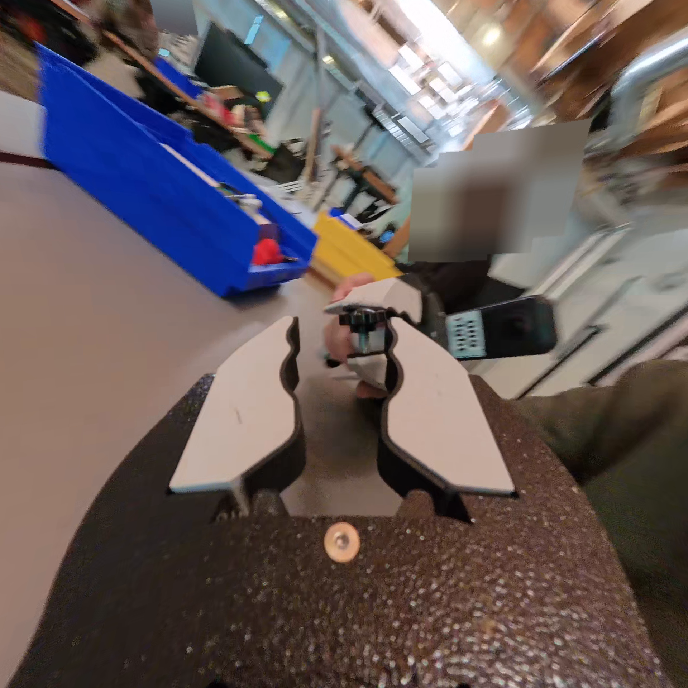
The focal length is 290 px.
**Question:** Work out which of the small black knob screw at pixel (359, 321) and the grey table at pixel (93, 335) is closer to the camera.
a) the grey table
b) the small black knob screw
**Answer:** b) the small black knob screw

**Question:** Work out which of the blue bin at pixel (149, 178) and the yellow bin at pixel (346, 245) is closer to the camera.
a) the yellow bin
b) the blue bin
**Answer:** b) the blue bin

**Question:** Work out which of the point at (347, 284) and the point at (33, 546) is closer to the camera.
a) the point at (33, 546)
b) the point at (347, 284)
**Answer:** a) the point at (33, 546)

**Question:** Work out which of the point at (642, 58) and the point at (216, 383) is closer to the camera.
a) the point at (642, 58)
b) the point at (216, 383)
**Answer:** b) the point at (216, 383)

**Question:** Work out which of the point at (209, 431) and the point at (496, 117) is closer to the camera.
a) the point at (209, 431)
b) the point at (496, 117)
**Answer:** a) the point at (209, 431)

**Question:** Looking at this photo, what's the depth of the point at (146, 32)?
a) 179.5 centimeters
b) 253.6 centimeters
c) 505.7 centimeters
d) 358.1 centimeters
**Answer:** b) 253.6 centimeters

